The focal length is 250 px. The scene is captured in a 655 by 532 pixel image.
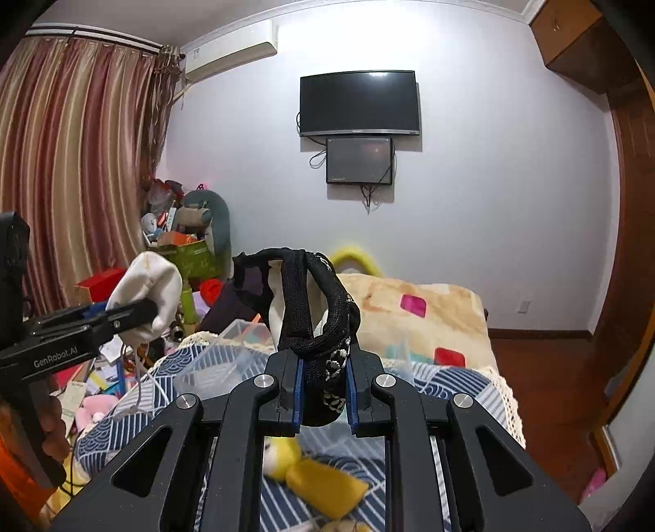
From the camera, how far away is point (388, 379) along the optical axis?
7.6cm

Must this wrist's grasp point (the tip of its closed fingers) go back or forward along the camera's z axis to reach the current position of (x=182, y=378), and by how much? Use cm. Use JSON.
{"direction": "forward", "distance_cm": 10.7}

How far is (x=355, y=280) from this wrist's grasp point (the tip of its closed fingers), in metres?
0.746

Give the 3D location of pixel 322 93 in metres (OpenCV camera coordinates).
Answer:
(0.013, -1.095, 1.276)

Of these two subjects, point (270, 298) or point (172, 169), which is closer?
point (270, 298)

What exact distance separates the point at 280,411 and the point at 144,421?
330 millimetres

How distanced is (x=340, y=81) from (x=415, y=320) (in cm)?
141.3

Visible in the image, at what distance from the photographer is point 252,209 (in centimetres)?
170.9

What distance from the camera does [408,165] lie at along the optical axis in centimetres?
133.4

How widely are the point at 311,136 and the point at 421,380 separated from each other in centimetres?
148.4

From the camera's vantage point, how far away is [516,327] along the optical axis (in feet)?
4.547

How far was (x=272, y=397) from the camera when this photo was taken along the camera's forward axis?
0.072m

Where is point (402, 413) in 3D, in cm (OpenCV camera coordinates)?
(2.3, 3.9, 6.0)

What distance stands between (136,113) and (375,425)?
7.636 ft

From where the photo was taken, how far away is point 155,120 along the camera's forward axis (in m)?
1.493

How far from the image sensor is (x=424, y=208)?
1.384 metres

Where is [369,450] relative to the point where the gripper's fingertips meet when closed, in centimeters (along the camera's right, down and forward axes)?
(4.9, 14.5, 7.9)

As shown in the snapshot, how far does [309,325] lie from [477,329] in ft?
2.468

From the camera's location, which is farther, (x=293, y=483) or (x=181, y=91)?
(x=181, y=91)

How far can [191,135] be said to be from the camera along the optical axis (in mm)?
1669

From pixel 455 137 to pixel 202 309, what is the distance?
5.462ft

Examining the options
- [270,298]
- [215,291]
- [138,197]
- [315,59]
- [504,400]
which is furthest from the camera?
[138,197]

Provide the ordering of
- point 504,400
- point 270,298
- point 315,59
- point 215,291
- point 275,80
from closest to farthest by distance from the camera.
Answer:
point 270,298 < point 504,400 < point 215,291 < point 315,59 < point 275,80

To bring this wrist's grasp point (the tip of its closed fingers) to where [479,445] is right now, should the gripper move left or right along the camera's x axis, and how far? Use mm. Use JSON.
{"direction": "right", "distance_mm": 39}

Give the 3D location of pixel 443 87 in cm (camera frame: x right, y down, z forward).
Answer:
(74.9, -112.3, 110.3)

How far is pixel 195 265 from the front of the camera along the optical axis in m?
1.549

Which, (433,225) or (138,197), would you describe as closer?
(433,225)
